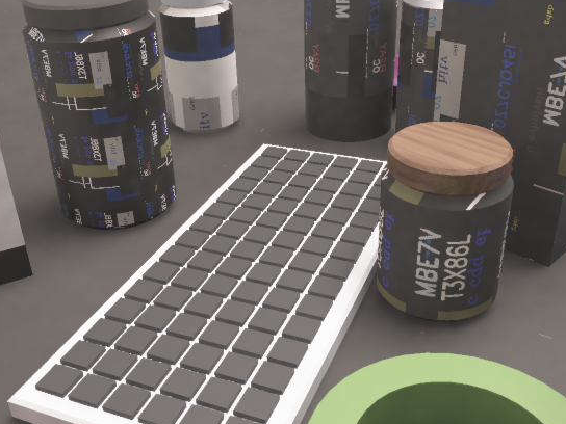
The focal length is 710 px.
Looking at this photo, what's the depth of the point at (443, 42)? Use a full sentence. In camera coordinates, the point at (443, 42) has a depth of 422 mm.
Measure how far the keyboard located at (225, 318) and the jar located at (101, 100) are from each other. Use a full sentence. Going straight from the keyboard located at (225, 318) to the jar located at (101, 100) covers 161 mm.
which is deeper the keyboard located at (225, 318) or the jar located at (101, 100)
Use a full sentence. Given the keyboard located at (225, 318) and the jar located at (101, 100), the farther one from the lens is the jar.
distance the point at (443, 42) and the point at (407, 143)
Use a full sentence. Between the point at (443, 42) and the point at (407, 143), the distance is 91 mm.
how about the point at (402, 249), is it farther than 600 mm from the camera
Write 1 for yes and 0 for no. 0
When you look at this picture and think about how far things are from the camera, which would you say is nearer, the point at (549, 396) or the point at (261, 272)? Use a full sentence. Of the two, the point at (549, 396) and the point at (261, 272), the one nearest the camera is the point at (549, 396).
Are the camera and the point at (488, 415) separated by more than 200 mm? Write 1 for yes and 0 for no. 1
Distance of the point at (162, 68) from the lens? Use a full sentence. The point at (162, 68) is at a depth of 780 mm.
